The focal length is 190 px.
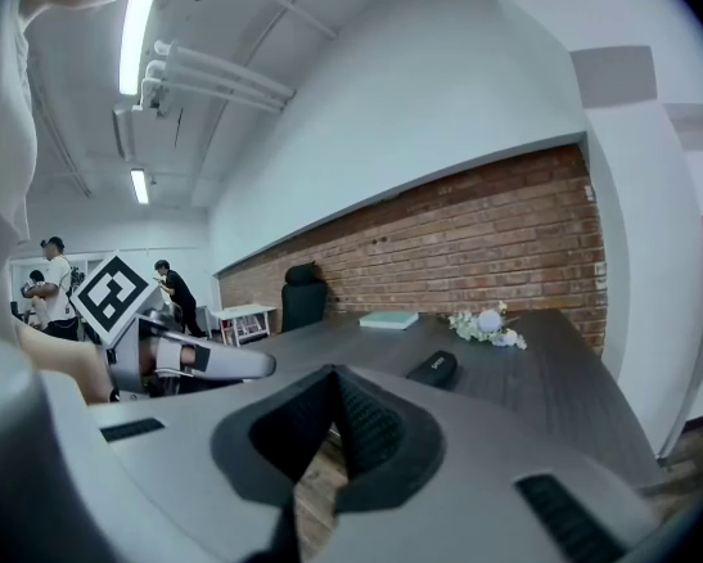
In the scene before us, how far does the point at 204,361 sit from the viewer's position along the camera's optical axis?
12.0 centimetres

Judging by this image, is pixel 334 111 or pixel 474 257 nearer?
pixel 474 257

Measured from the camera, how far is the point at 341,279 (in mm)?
1381

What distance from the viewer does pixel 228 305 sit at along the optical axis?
350.5 cm

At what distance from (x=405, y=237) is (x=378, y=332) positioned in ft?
1.770

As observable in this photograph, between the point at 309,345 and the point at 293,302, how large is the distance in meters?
0.792

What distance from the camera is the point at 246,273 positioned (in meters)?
2.622

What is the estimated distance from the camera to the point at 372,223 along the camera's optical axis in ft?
3.817

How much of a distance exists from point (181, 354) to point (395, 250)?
1.070 m

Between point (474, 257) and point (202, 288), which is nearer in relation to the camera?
point (474, 257)

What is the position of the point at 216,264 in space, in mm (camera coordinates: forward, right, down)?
(3389, -2734, -327)

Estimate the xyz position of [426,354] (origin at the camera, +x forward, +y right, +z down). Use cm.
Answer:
(55.5, 22.6, 22.0)

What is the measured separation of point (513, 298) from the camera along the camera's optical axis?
28.54 inches

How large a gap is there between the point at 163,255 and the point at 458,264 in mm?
5068

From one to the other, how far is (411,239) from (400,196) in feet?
0.851

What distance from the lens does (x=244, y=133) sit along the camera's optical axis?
6.545 ft

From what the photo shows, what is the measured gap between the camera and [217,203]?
3122 millimetres

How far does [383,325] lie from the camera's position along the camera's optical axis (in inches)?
34.55

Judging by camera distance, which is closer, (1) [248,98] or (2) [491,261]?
(2) [491,261]

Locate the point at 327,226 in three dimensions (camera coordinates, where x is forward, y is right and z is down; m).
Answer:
(1.423, -0.184, -0.416)

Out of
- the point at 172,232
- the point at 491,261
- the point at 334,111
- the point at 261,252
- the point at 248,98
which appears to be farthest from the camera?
the point at 172,232

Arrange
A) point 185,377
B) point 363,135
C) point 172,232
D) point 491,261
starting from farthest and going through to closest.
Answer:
1. point 172,232
2. point 363,135
3. point 491,261
4. point 185,377

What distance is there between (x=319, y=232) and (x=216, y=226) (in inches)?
120.17
